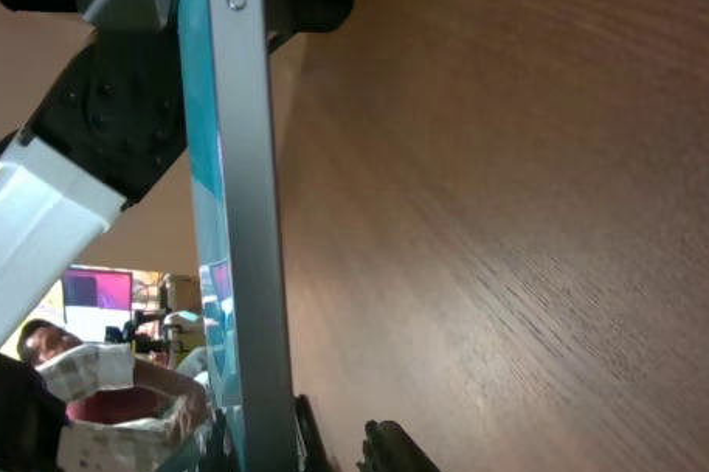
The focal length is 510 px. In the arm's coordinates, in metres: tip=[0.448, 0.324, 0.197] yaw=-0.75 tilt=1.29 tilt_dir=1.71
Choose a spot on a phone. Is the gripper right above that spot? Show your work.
Phone: at (219, 14)
Going straight down, the gripper lands: right of the image
Offset right in the image ≈ 0.039 m (measured in the arm's xy plane; from this camera angle, the point appears left of the landing spot)
Offset up in the image ≈ 0.058 m
Image right, in the arm's axes = (cos(yaw), sin(yaw)) = (cos(-0.75), sin(-0.75)) = (0.732, -0.682)
Image up, in the arm's axes = (-sin(yaw), cos(yaw)) = (0.682, 0.732)
Move = offset right * image right + offset up * image up = 0.039 * (0.732, -0.682) + 0.058 * (0.682, 0.732) = (0.068, 0.016) m
New position = tip + move = (0.448, 0.324) + (0.068, 0.016) = (0.516, 0.340) m
Distance to move = sqrt(0.068^2 + 0.016^2) = 0.070 m
Lined up (within 0.02 m)? 0.070 >= 0.02, so no
